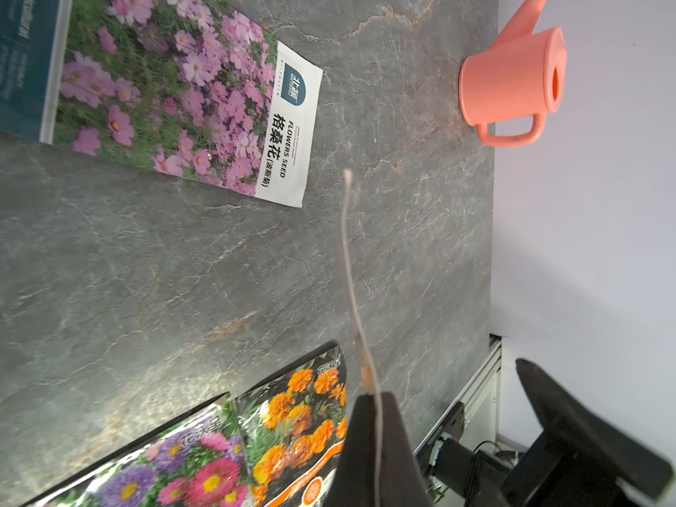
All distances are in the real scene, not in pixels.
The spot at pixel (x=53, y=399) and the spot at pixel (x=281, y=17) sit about 27.0 cm from each other.
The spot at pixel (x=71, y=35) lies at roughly 15.3 cm from the camera.
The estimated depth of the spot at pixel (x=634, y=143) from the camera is 41.5 cm.
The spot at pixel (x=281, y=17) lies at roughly 22.2 cm from the camera.
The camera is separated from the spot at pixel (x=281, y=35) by 22.4 cm.
